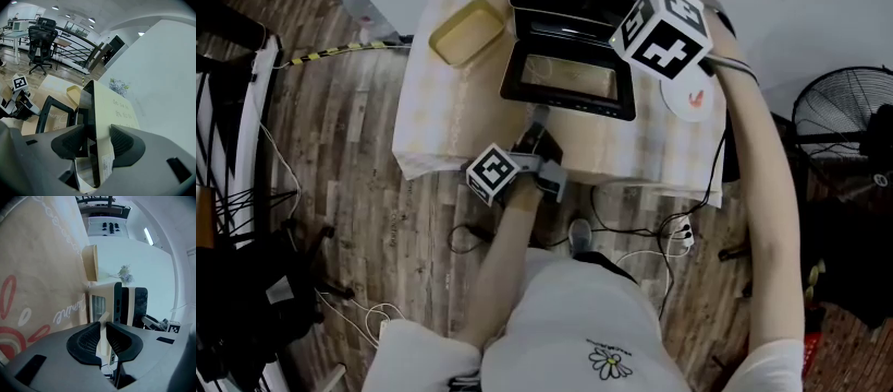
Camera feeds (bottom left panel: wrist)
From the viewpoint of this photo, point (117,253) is 557 millimetres away.
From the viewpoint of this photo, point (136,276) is 562 millimetres away.
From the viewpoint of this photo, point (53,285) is 75 millimetres away.
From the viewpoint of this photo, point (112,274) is 573 millimetres away.
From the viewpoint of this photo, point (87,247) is 174 millimetres away.
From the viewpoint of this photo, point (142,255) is 527 millimetres away.
